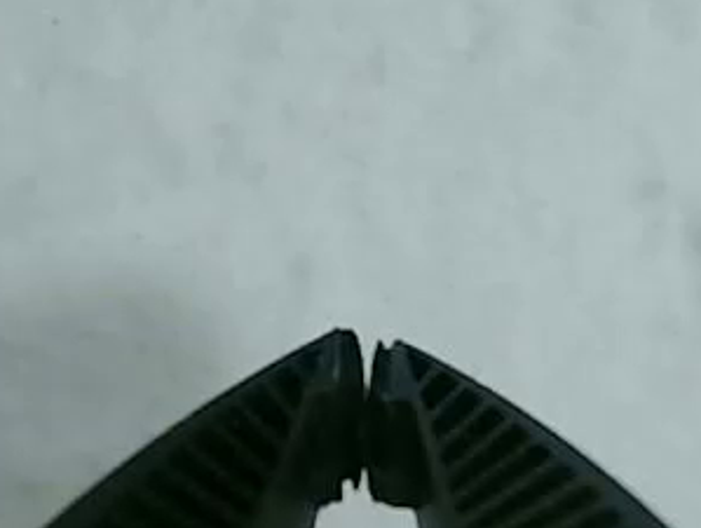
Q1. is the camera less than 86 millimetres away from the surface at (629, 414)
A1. no

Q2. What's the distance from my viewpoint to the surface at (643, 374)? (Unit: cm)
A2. Maybe 18.5 centimetres.

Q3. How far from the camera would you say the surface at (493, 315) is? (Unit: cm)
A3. I'd say 18.0 centimetres.

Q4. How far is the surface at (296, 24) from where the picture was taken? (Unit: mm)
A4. The camera is 180 millimetres from the surface at (296, 24).

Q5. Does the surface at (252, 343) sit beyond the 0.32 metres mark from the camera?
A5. no

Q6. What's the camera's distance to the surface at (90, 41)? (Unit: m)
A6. 0.171 metres.

